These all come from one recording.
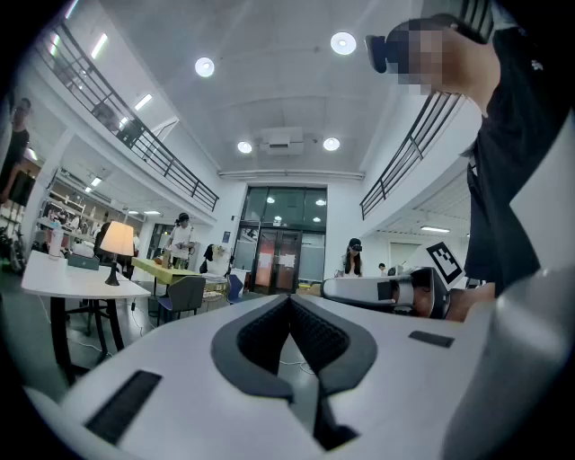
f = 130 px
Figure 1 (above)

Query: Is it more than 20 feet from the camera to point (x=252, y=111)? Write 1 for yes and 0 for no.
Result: 0
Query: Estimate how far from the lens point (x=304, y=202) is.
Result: From the look of it, point (x=304, y=202) is 18.1 feet from the camera.
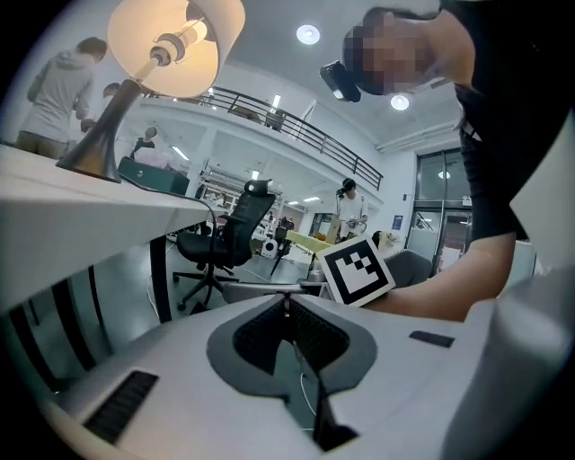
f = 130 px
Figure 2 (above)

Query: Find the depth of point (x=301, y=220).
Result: Point (x=301, y=220) lies at roughly 26.2 feet from the camera.
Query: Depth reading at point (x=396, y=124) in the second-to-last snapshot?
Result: Point (x=396, y=124) in the second-to-last snapshot lies at roughly 7.7 feet from the camera.
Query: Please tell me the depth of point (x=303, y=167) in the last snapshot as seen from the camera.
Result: The distance from the camera to point (x=303, y=167) in the last snapshot is 10.6 feet.
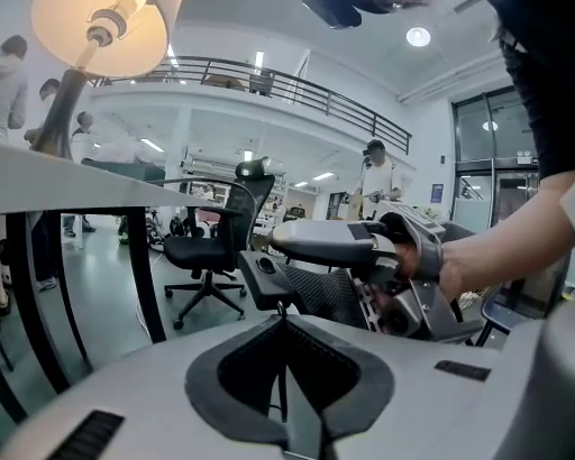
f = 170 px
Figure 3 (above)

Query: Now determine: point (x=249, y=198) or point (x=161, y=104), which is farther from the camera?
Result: Checking point (x=249, y=198) against point (x=161, y=104), the farther from the camera turns out to be point (x=161, y=104).
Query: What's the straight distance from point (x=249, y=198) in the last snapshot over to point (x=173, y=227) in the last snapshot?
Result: The straight-line distance between point (x=249, y=198) in the last snapshot and point (x=173, y=227) in the last snapshot is 6.2 feet.
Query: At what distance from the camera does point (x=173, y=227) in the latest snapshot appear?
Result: Point (x=173, y=227) in the latest snapshot is at a depth of 7.7 feet.
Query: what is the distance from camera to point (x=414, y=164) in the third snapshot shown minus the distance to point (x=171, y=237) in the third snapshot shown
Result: With point (x=171, y=237) in the third snapshot shown set to zero depth, point (x=414, y=164) in the third snapshot shown sits at 8.5 feet.
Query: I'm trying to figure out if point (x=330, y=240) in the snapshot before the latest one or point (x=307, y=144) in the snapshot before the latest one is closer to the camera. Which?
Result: Comparing how far point (x=330, y=240) in the snapshot before the latest one and point (x=307, y=144) in the snapshot before the latest one are from the camera, the nearer is point (x=330, y=240) in the snapshot before the latest one.
